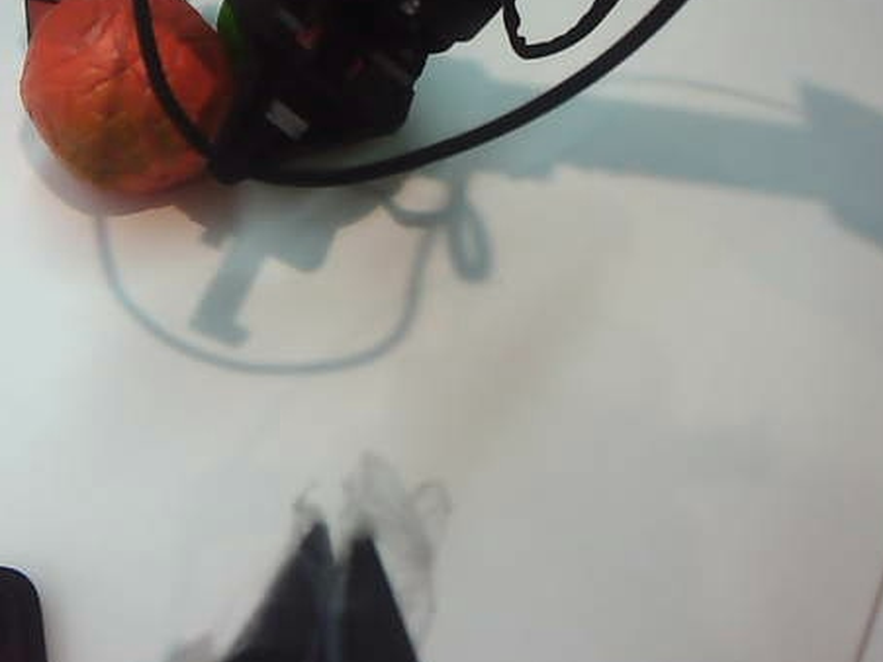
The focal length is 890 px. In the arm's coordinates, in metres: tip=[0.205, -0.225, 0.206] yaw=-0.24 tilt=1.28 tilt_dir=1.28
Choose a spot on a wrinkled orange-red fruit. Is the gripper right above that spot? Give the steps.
Wrinkled orange-red fruit: at (126, 89)
Going straight down, the gripper lands: below the image
Offset right in the image ≈ -0.070 m
Offset up in the image ≈ 0.190 m
Image right, in the arm's axes = (cos(yaw), sin(yaw)) = (cos(-0.24), sin(-0.24)) = (0.971, -0.238)
Image up, in the arm's axes = (-sin(yaw), cos(yaw)) = (0.238, 0.971)
Move = offset right × image right + offset up × image up = -0.070 × (0.971, -0.238) + 0.190 × (0.238, 0.971) = (-0.023, 0.201) m
New position = tip + move = (0.205, -0.225) + (-0.023, 0.201) = (0.182, -0.024) m
Length of the move = √((-0.023)² + 0.201²) = 0.202 m
Lined up (within 0.02 m)? 0.202 ≥ 0.02, so no
